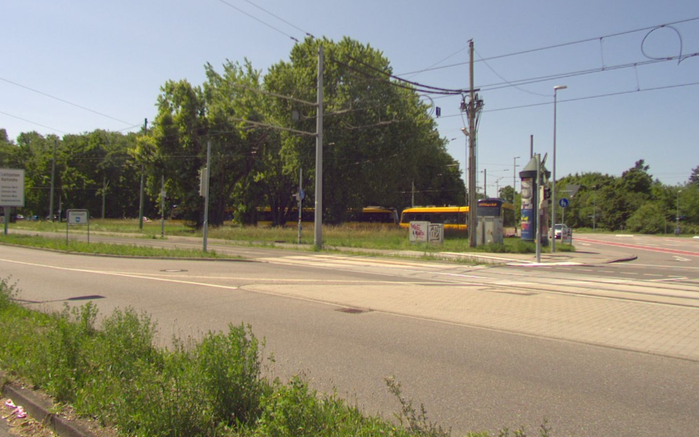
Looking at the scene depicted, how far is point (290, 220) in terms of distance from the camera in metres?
69.6

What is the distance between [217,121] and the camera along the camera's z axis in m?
43.6

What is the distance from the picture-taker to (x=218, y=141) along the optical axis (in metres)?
45.4

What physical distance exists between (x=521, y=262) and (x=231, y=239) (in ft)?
67.5

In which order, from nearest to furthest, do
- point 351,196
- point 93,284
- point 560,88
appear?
point 93,284 → point 560,88 → point 351,196

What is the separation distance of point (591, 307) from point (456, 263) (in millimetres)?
10820

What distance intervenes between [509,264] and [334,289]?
41.5ft

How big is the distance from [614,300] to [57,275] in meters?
13.7

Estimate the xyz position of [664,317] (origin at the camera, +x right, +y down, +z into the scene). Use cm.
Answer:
(537, 164, 968)

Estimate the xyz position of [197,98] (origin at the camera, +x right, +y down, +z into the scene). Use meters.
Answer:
(-12.75, -9.77, 43.28)

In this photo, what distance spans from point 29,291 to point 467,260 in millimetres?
16128

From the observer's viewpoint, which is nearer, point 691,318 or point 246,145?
point 691,318

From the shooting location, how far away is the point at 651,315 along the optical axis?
9.91 meters

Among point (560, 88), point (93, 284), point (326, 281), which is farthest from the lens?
point (560, 88)

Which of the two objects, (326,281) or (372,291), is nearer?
(372,291)

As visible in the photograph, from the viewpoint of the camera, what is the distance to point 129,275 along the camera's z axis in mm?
14144

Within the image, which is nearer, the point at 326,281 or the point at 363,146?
the point at 326,281

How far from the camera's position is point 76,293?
1031 centimetres

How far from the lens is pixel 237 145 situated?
45891 mm

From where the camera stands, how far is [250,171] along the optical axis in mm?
47401

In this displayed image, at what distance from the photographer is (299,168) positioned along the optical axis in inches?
1913

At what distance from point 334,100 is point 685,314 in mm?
40785

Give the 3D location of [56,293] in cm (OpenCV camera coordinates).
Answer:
(-593, 147, 1034)
